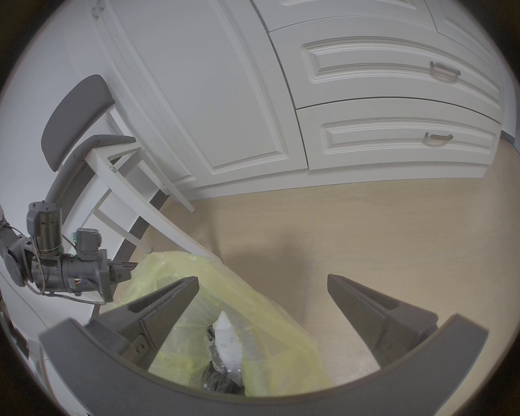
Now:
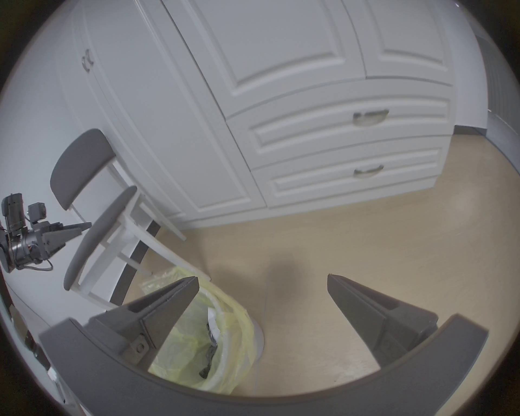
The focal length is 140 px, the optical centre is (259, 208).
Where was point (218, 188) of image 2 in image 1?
[243, 138]
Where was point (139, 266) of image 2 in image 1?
[139, 241]
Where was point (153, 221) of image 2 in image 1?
[158, 190]
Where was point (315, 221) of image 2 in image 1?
[369, 195]
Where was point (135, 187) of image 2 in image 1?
[132, 138]
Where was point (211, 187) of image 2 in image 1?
[233, 136]
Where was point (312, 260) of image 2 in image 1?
[372, 246]
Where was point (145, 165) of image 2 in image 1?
[148, 111]
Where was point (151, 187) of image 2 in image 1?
[155, 141]
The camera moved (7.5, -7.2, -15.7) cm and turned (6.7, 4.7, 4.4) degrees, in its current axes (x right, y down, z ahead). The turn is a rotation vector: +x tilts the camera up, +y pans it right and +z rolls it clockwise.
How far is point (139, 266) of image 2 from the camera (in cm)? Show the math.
Match in image 1: (139, 241)
Lens distortion: too large to triangulate
Estimated depth ≈ 62.7 cm
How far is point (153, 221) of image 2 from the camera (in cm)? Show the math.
Match in image 1: (158, 190)
Lens distortion: too large to triangulate
Estimated depth ≈ 98.3 cm
